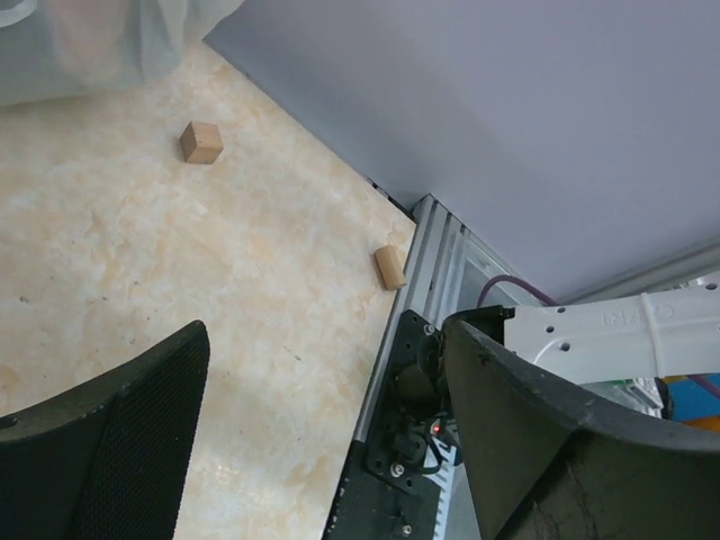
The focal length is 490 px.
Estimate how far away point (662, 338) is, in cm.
34.4
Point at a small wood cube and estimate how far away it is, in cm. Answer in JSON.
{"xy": [201, 142], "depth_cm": 47.6}
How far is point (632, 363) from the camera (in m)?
0.358
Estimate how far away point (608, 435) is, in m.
0.065
